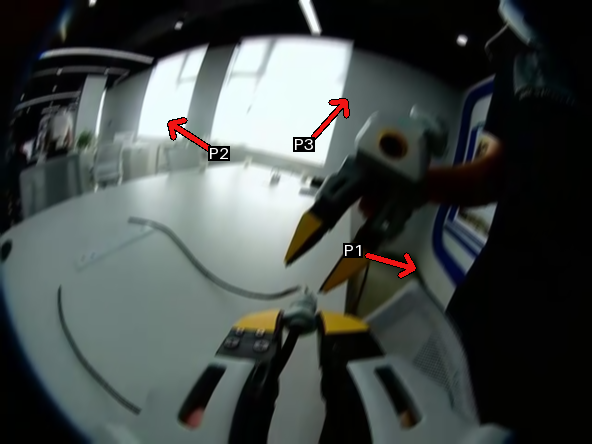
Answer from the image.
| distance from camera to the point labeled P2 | 2.85 metres |
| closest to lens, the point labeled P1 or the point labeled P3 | the point labeled P3 |
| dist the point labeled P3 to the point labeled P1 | 2.36 metres |
